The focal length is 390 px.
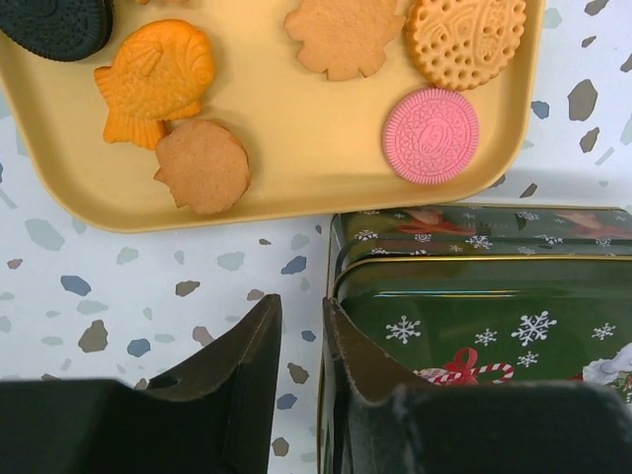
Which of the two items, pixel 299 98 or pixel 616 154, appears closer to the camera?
pixel 299 98

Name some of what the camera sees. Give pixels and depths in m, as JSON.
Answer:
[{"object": "yellow tray", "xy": [296, 128], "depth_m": 0.178}]

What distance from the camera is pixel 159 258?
0.673ft

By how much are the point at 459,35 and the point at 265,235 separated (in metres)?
0.128

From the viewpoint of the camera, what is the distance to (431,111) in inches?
6.79

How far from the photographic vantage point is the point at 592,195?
0.205 metres

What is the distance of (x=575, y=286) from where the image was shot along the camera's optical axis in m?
0.140

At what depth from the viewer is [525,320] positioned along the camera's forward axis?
0.474 ft

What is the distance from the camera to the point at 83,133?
173 millimetres

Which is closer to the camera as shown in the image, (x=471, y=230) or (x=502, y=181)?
(x=471, y=230)

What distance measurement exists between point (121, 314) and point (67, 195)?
74 mm

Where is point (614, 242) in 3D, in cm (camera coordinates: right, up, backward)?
(12.5, -0.1, -16.3)

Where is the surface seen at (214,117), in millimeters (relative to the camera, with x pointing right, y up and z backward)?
(-49, 56, -173)

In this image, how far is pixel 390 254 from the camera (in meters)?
0.147

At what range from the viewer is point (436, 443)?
0.031 metres

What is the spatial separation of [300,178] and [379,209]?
0.137 ft

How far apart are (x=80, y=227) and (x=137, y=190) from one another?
0.131 ft
